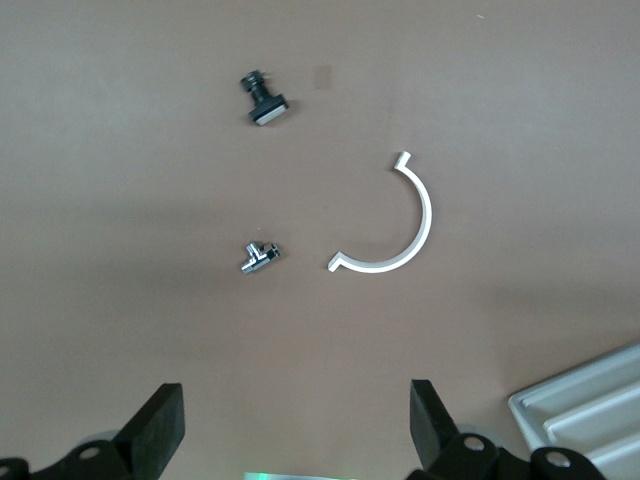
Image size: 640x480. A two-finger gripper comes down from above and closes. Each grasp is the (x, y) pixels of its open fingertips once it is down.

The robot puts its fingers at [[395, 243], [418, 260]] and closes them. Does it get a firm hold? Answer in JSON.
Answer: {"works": true}

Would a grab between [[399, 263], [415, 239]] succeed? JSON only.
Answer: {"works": false, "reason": "too_narrow"}

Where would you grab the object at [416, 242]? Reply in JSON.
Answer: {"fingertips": [[406, 237], [424, 249]]}

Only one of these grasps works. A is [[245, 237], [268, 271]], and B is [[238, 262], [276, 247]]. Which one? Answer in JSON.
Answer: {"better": "A", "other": "finger_hits_object"}

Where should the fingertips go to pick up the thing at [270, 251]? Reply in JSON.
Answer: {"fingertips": [[244, 239], [268, 271]]}

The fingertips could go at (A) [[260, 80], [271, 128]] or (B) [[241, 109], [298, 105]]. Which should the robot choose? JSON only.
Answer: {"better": "B", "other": "slips"}

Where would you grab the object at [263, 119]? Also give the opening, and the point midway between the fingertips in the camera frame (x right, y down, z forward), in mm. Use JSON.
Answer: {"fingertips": [[248, 121], [281, 87]], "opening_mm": 63, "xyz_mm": [-78, -187, 517]}

